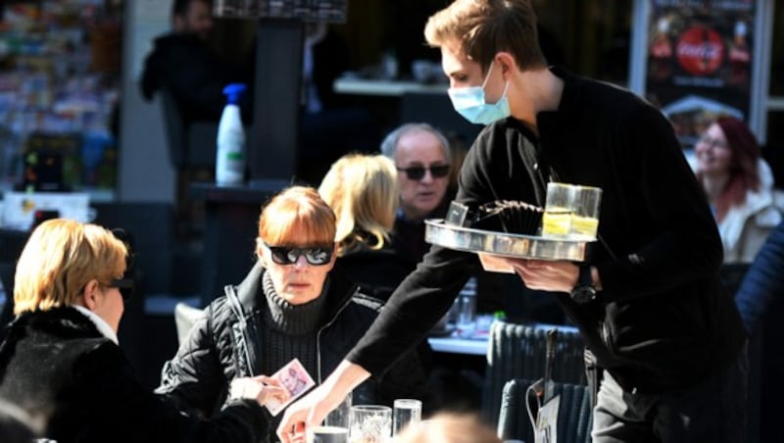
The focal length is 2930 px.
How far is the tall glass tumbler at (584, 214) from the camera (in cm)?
638.3
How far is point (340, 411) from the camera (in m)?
7.570
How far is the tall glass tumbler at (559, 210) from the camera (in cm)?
641.4
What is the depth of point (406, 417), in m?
7.398
